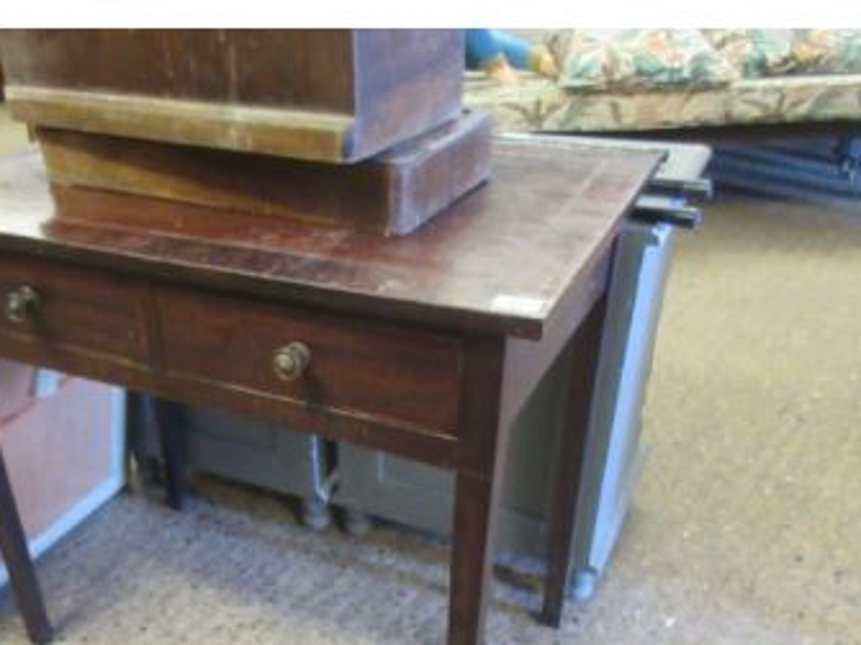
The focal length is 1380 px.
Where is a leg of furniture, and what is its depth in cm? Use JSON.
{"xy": [466, 636], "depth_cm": 160.9}
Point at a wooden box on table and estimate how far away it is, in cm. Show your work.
Location: (253, 119)
Edges: (11, 98), (489, 140)
Size in pixels = √((489 − 11)² + (140 − 98)²) = 480 px
Actual size ≈ 52.8 cm
Depth = focal length × actual size / size in pixels = 1380 × 52.8 / 480 = 151.8 cm
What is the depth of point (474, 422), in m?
1.432
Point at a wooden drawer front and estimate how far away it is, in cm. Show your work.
Location: (330, 353)
Edges: (160, 325), (456, 391)
Size in pixels = √((456 − 160)² + (391 − 325)²) = 303 px
Actual size ≈ 32.6 cm
Depth = focal length × actual size / size in pixels = 1380 × 32.6 / 303 = 148.5 cm
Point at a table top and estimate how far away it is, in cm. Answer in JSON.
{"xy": [325, 263], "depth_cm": 145.8}
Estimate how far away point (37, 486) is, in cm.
229.1
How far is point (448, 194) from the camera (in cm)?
157.7
